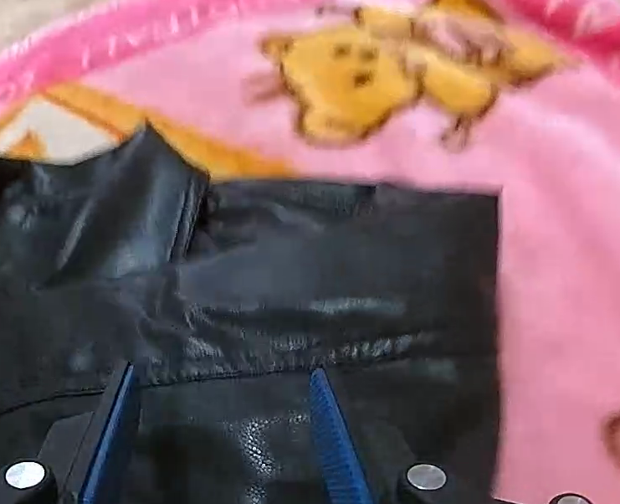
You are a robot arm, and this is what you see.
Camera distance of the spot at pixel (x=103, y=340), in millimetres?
172 millimetres.
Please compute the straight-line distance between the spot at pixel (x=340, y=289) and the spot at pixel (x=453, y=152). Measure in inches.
5.3 inches.
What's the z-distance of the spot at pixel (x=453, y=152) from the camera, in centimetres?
27.0 centimetres.
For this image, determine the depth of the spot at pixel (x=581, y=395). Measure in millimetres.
168 millimetres.
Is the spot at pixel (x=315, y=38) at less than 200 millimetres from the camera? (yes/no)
No.
